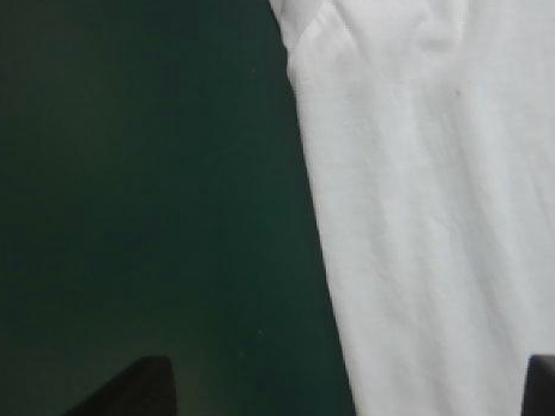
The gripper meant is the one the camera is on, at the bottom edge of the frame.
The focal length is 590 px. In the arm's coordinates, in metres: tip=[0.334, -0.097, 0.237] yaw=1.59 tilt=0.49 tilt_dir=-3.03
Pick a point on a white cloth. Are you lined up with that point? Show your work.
White cloth: at (522, 144)
Where the gripper would land: (369, 351)
Gap right in the picture ≈ 0.076 m
Gap up in the picture ≈ 0.096 m
Picture right, in the arm's axes = (cos(yaw), sin(yaw)) = (cos(1.59), sin(1.59)) = (-0.019, 1.000)
Picture up, in the arm's axes = (-sin(yaw), cos(yaw)) = (-1.000, -0.019)
Move = gap right × picture right + gap up × picture up = 0.076 × (-0.019, 1.000) + 0.096 × (-1.000, -0.019) = (-0.097, 0.074) m
New position = tip + move = (0.334, -0.097) + (-0.097, 0.074) = (0.237, -0.023) m
Length of the move = √((-0.097)² + 0.074²) = 0.122 m
Lined up (within 0.02 m)? 0.122 ≥ 0.02, so no
